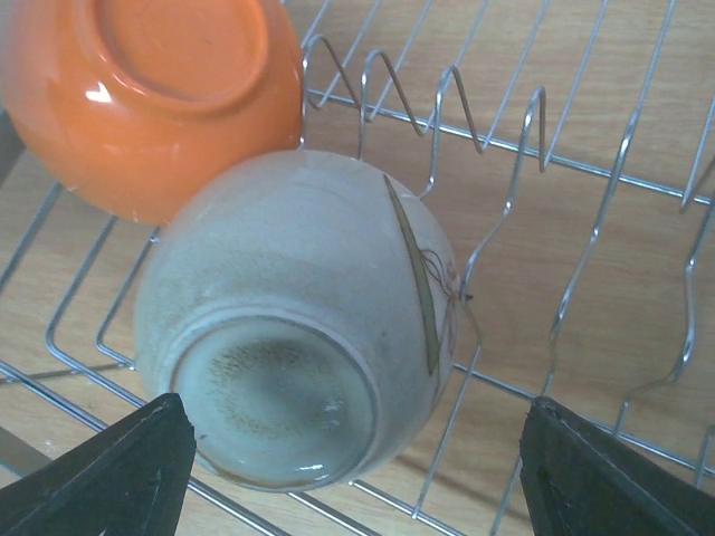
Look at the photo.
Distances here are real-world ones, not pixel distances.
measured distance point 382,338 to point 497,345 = 12.2 cm
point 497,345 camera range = 21.5 cm
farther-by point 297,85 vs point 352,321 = 6.0 cm
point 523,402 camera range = 20.6 cm
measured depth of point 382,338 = 11.3 cm
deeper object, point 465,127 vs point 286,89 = Point 465,127
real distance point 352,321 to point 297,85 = 10.5 cm
